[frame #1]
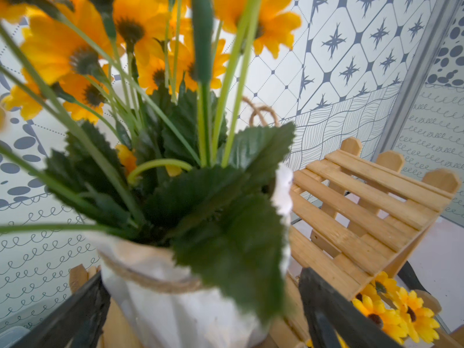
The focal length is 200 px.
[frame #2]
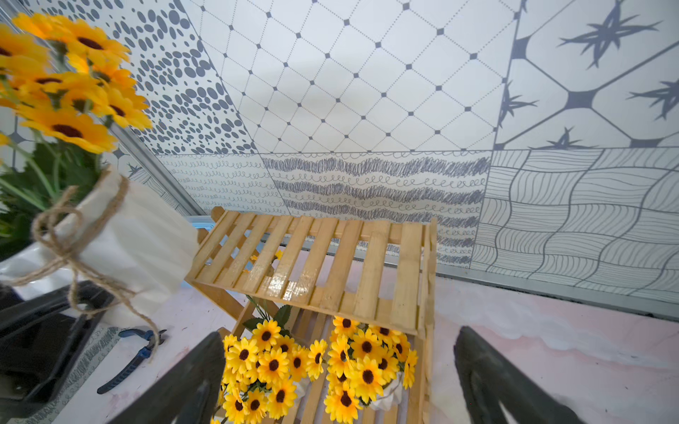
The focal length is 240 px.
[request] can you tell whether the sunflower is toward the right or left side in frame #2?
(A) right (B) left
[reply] (B) left
